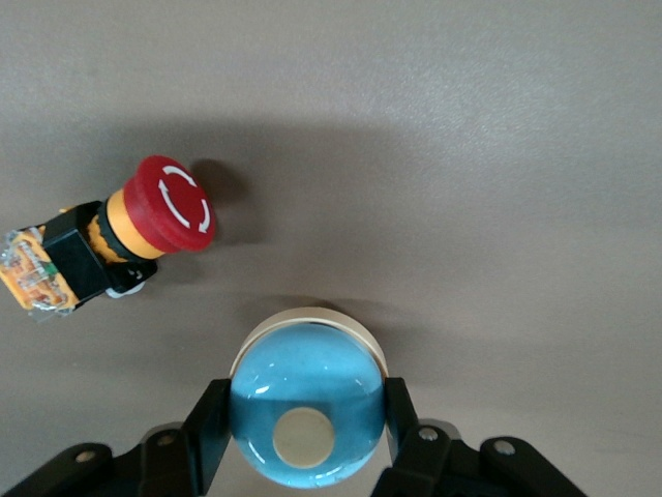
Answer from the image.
camera depth of the red emergency-stop button at pixel x=115, y=236 ... 14 centimetres
the red emergency-stop button at pixel x=115, y=236–the blue domed bell at pixel x=305, y=400 distance ... 9 centimetres
the blue domed bell at pixel x=305, y=400 vs pixel x=423, y=364 nearer ... the blue domed bell at pixel x=305, y=400
